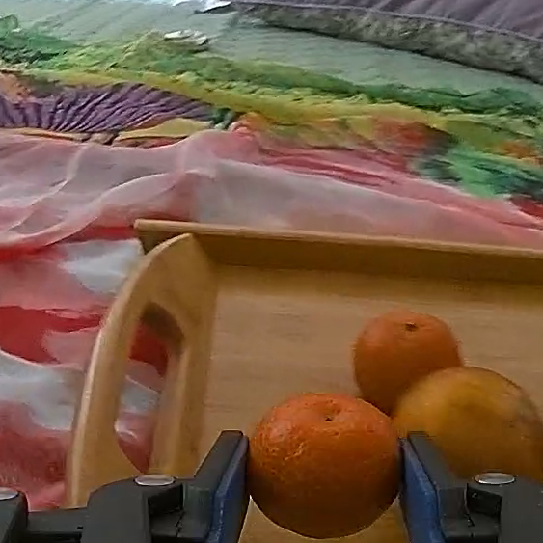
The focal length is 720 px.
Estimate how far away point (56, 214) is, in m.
0.364
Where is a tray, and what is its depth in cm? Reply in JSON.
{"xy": [179, 269], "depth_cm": 30.3}
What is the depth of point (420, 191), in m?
0.468
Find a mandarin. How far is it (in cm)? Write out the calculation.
Location: (324, 464)
Edge pixels: (324, 393), (324, 539)
Span in the image = 539 - 393 = 146 px
True span ~ 3.0 cm
Depth = focal length * true span / span in the image = 720 * 3.0 / 146 = 14.8 cm
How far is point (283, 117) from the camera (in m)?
0.543
